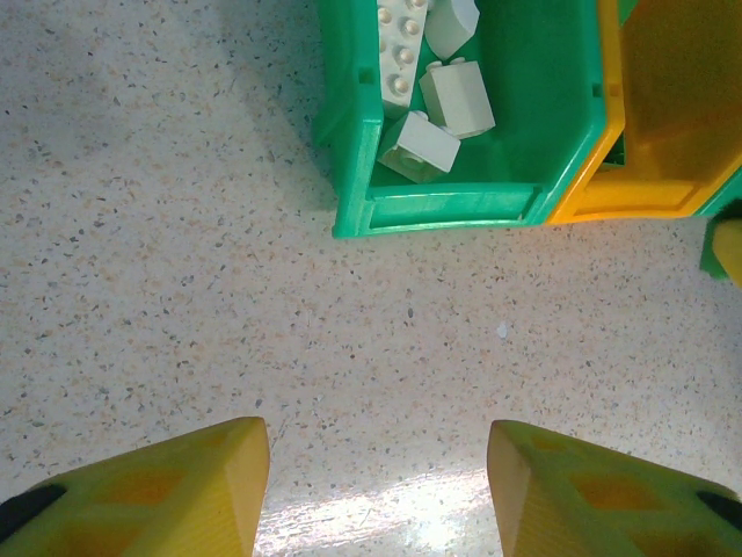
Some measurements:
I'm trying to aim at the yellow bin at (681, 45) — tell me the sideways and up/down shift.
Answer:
190 mm right and 75 mm up
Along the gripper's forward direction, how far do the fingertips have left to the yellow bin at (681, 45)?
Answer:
255 mm
